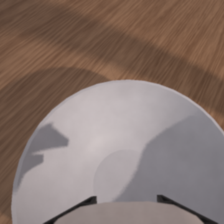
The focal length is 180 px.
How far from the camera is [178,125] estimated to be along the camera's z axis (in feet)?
0.699

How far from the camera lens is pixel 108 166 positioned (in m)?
0.223

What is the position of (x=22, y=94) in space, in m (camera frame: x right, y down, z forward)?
(-0.123, -0.024, 0.266)

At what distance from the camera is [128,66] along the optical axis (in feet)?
0.987

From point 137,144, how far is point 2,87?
0.203 metres

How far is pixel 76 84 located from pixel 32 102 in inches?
2.56

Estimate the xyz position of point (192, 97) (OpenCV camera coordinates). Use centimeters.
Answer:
(12.8, -2.3, 28.1)

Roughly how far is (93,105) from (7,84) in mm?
146

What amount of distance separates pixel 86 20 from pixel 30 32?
0.325ft

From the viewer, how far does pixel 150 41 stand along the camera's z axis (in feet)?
1.088

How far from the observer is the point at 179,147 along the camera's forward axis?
0.217 metres

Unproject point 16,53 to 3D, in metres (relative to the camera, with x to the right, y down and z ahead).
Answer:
(-0.148, -0.090, 0.298)

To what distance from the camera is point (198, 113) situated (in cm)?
19.0

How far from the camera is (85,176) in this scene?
0.214 meters

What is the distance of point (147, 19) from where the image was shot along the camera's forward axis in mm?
359

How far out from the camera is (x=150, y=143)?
233mm
